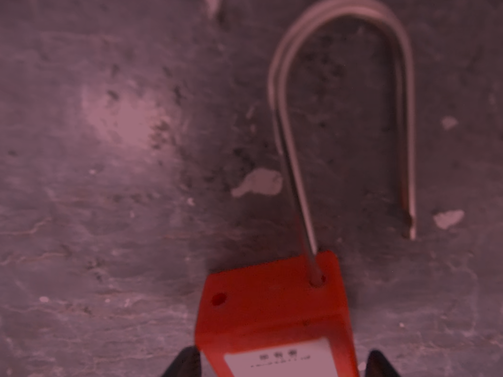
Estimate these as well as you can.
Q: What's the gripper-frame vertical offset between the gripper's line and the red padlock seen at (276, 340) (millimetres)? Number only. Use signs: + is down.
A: -19
